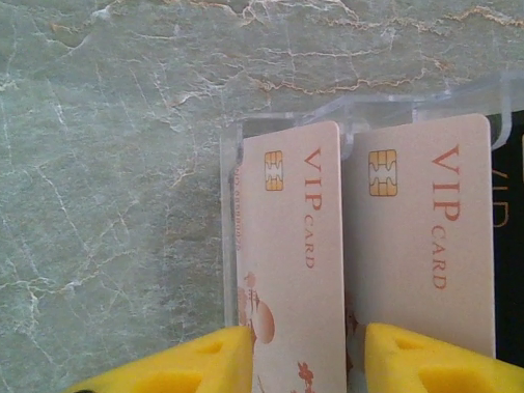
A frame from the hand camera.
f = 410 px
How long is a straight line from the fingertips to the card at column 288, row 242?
The card at column 288, row 242 is 1.0 in away.

